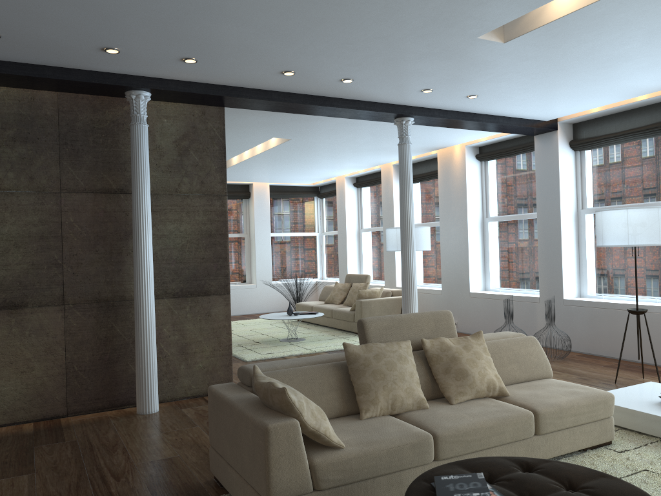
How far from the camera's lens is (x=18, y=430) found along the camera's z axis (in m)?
4.76

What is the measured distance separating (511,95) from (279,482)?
4830 millimetres

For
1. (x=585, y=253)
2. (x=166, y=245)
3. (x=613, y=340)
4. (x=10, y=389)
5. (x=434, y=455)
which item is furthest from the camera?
(x=585, y=253)

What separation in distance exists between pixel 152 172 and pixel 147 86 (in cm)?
83

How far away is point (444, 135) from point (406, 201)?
214cm

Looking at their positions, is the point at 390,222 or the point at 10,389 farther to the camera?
the point at 390,222

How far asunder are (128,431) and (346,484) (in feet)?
7.98

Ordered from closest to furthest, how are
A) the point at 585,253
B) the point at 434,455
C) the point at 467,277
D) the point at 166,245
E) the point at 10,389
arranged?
the point at 434,455 → the point at 10,389 → the point at 166,245 → the point at 585,253 → the point at 467,277

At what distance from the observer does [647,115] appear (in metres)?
6.73

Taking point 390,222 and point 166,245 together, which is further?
point 390,222

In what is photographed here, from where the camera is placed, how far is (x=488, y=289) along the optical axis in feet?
30.1

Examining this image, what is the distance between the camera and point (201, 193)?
571cm

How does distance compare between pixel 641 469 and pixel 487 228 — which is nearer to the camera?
pixel 641 469

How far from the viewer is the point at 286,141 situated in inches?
325

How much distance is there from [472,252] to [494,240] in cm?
38

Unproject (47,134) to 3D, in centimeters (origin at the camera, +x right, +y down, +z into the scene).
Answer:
(-250, -101, 506)

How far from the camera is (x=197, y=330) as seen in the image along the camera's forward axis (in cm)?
566

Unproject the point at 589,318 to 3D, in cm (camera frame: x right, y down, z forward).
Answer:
(324, 88, 718)

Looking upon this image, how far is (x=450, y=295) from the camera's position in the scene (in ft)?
31.2

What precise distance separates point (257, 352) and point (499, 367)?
14.5 ft

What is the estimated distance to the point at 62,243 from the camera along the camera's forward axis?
16.8 feet

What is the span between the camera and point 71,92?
5097mm

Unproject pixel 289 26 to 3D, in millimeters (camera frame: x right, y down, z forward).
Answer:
(-289, -1559, 4036)
